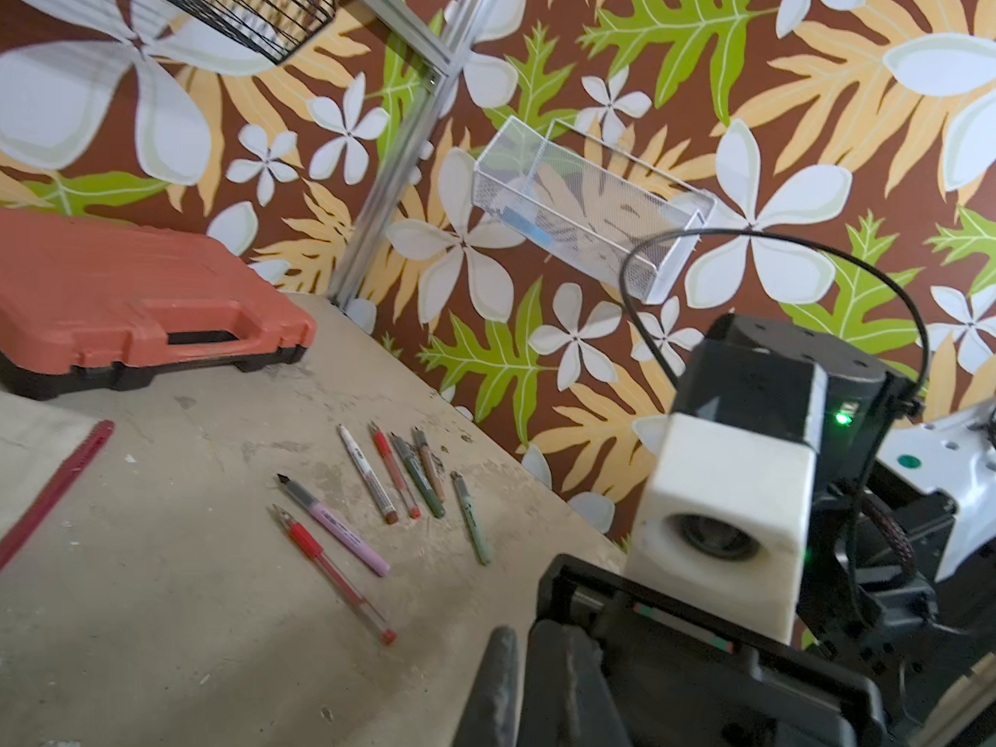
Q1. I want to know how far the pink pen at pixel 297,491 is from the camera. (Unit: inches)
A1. approximately 16.5 inches

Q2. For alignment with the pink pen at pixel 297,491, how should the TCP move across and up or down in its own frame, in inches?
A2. 7.8 inches to the left, 7.1 inches down

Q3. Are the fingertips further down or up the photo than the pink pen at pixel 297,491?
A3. down

